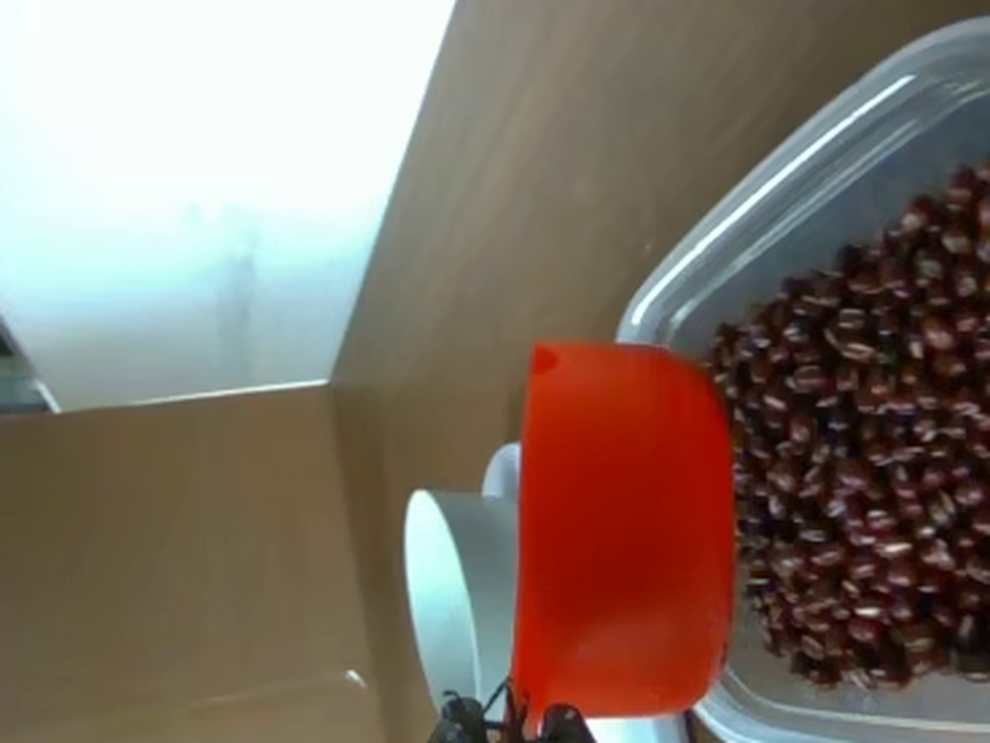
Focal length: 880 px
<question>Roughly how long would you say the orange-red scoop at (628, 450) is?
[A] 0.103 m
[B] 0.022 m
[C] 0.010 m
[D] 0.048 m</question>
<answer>[D] 0.048 m</answer>
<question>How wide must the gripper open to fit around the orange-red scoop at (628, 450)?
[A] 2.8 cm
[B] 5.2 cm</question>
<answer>[A] 2.8 cm</answer>
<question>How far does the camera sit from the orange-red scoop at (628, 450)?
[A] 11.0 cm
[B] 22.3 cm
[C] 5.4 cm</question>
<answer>[A] 11.0 cm</answer>
